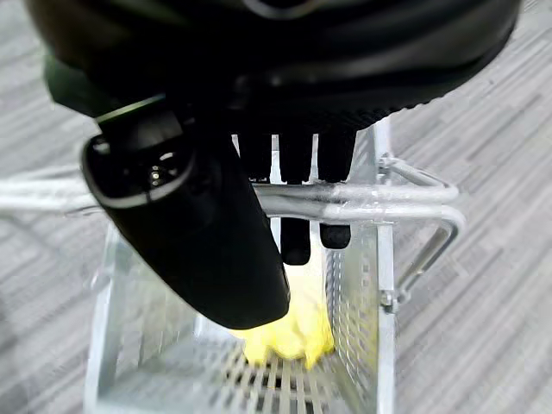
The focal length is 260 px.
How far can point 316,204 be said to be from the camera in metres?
0.096

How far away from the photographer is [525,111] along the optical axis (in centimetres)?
81.9

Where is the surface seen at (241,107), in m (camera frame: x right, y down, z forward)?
(-0.007, -0.021, 0.052)

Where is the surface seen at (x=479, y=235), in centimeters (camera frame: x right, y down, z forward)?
(50.7, 4.8, 64.6)

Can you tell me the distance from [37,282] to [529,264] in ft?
3.933

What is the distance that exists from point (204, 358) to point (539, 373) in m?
0.670

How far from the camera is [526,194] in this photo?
68.9 centimetres

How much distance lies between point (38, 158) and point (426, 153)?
1.214 meters

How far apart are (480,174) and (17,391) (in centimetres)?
124.4

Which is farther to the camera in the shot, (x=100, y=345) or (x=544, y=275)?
(x=544, y=275)

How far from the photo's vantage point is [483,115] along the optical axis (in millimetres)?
820

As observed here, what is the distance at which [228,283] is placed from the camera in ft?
0.228

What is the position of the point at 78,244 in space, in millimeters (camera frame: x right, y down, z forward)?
(-523, 77, 695)

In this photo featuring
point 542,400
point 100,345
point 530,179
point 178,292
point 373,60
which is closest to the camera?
point 373,60

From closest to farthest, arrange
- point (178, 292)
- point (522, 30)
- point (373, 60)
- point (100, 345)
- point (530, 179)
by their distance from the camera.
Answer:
point (373, 60) < point (178, 292) < point (100, 345) < point (530, 179) < point (522, 30)

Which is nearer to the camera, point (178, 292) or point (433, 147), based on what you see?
point (178, 292)

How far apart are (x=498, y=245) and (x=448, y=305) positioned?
0.211 m

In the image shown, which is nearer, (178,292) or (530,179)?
(178,292)

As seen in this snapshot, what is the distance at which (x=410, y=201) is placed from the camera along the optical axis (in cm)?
10.7

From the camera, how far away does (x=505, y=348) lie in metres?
0.538

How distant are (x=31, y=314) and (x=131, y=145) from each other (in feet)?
2.740

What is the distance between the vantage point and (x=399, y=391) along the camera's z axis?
515 millimetres

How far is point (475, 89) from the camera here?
0.875m
